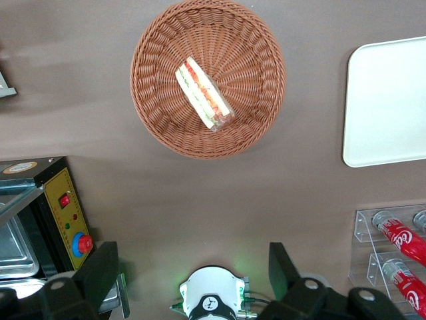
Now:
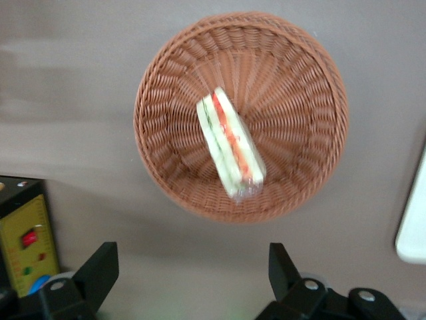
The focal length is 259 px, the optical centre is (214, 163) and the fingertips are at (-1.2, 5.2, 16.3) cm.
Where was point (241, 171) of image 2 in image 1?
[214, 110]
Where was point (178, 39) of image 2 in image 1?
[154, 24]
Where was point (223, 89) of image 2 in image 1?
[193, 58]
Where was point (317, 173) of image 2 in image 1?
[271, 108]
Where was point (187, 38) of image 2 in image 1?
[160, 23]
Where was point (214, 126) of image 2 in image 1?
[190, 84]
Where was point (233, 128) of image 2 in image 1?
[204, 82]
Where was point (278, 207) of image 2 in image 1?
[248, 140]
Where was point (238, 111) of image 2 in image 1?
[206, 72]
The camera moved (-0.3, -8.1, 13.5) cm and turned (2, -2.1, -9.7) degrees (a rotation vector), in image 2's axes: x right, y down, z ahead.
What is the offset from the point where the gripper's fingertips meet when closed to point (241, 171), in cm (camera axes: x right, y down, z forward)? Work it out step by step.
Match in image 1: (214, 110)
Lens distortion: small
With the camera's turn undone = (214, 110) rotated by (-2, 2.1, 9.7) degrees = (232, 121)
Parallax in y = 121 - 171 = -50 px
Pixels from centre = 121 - 163 = -42 px
Depth = (focal length × move down - pixels from centre × move ahead) / parallax = (259 × (-8.1) - (-42) × 13.5) / (-50) = (-2097.9 - (-567)) / (-50) = -1530.9 / (-50) = 30.6 cm
Right of the camera = (x - centre x) × depth / focal length = (241 - 214) × 30.6 / 259 = 3.2 cm
Down from the camera = (y - centre y) × depth / focal length = (171 - 163) × 30.6 / 259 = 0.9 cm
Offset = (right, down, depth) - fingertips = (3.2, 0.9, 30.6) - (-1.2, 5.2, 16.3) = (4.4, -4.3, 14.3) cm
Would closing now pinch that exact spot? no
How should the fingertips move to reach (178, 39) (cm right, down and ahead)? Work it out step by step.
Match in image 1: (154, 24)
Lens distortion: small, but the parallax is too slight for a reliable depth
Depth ≈ 32.0 cm
Right of the camera ≈ -4.5 cm
Down from the camera ≈ -15.5 cm
Offset = (right, down, depth) - fingertips = (-4.5, -15.5, 32.0) - (-1.2, 5.2, 16.3) = (-3.3, -20.7, 15.7) cm
Would closing now pinch that exact spot? no
